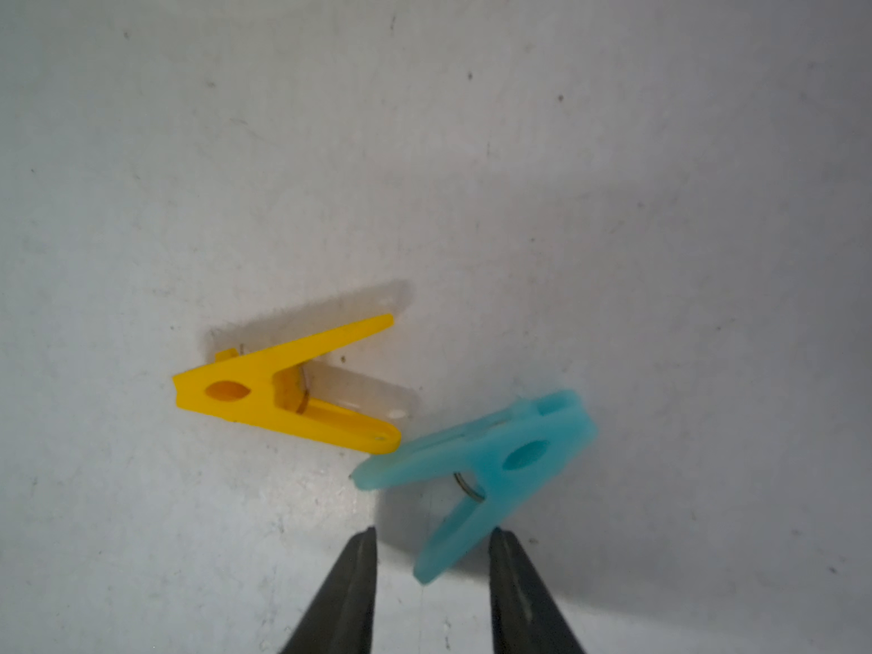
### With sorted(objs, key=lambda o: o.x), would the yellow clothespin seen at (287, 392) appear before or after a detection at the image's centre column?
before

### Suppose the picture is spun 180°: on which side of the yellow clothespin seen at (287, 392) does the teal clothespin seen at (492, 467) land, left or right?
left

